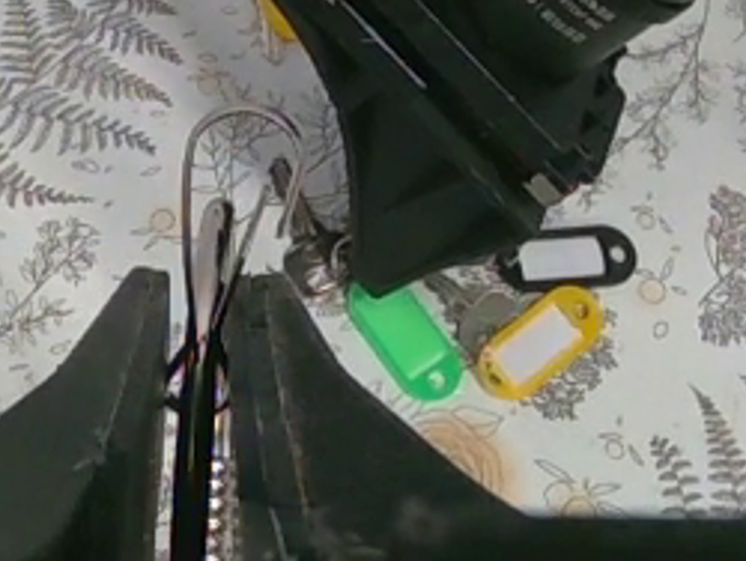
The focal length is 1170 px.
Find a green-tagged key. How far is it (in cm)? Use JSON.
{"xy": [404, 332], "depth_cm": 38.8}
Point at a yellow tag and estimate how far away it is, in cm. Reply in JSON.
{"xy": [562, 323], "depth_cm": 38.8}
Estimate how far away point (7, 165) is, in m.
0.414
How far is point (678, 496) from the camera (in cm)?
37.0
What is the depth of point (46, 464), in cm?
8.4
